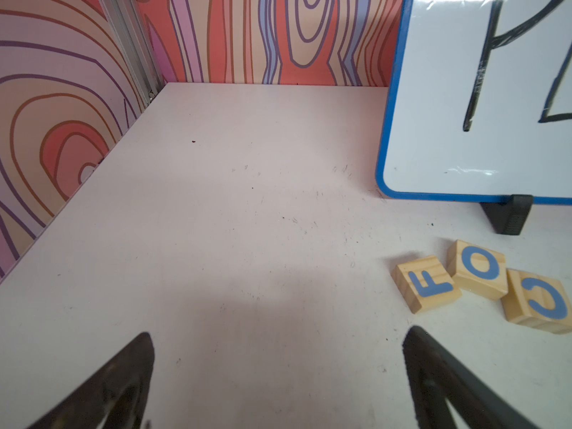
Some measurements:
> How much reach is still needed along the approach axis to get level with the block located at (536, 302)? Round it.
Estimated 2 inches.
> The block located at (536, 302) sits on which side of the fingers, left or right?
Right.
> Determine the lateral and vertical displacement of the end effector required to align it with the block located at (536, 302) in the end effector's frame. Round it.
It's 7 inches to the right and 1 inch down.
